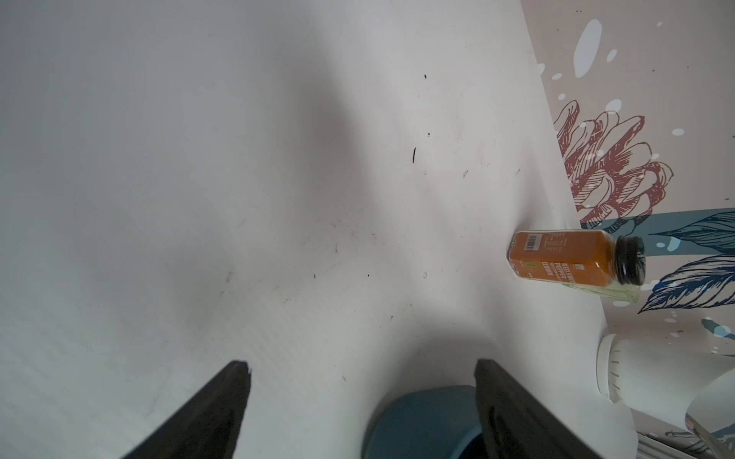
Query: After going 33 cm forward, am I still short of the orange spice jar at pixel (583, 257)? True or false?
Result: False.
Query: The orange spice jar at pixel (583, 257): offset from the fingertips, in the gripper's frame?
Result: Move the gripper 21.3 cm to the right, 5.1 cm down and 14.6 cm forward.
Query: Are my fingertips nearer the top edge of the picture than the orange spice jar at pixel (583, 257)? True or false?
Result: False.
